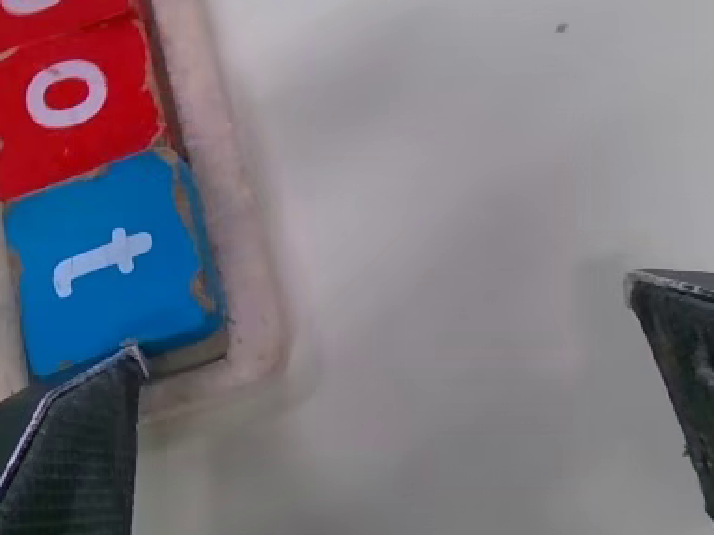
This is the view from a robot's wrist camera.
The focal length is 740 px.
* **the spot at (462,470) to the spot at (625,210) straight line (meters):** 0.050
* **measured depth of the spot at (625,210) (meters):** 0.123
* **the spot at (352,270) depth from viewpoint (meters):** 0.121
